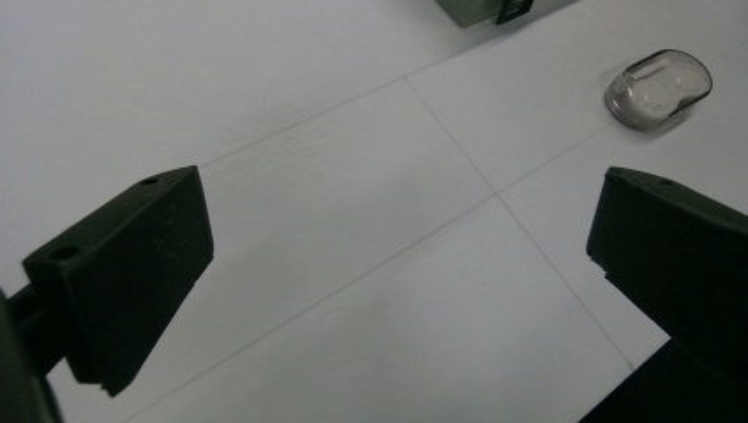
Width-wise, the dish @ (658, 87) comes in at 4.1 centimetres.
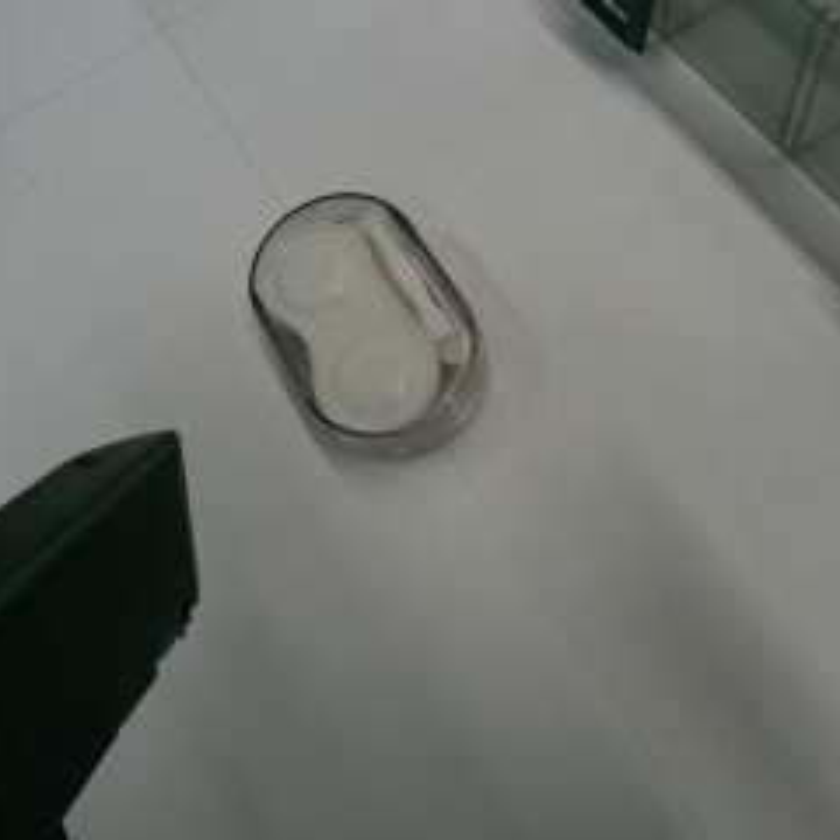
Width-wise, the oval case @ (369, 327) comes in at 4.2 centimetres.
